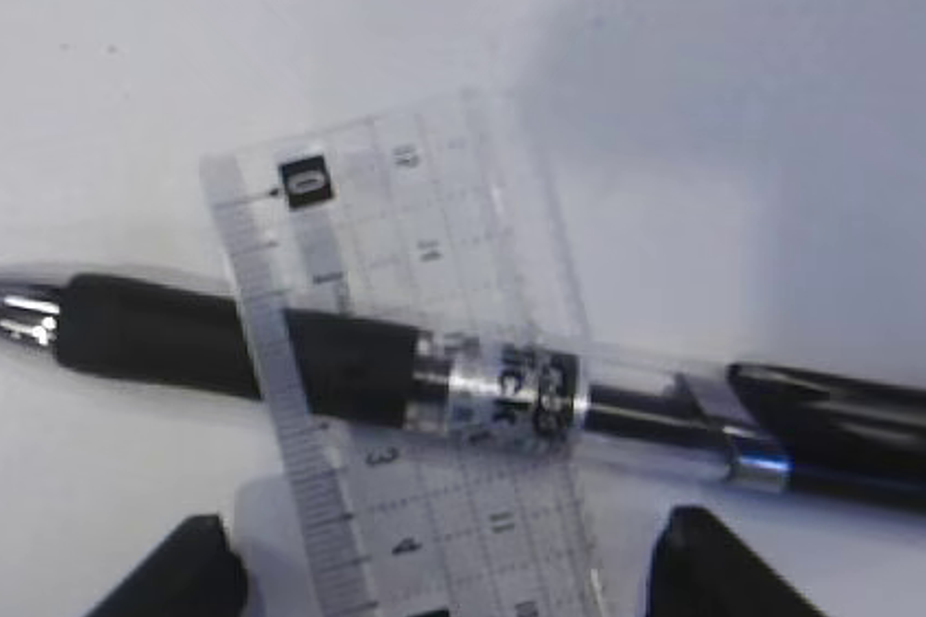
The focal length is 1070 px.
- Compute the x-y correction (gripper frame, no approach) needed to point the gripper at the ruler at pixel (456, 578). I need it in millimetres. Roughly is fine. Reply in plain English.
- The sideways and vertical offset from the gripper's axis to the ruler is 2 mm to the right and 6 mm down.
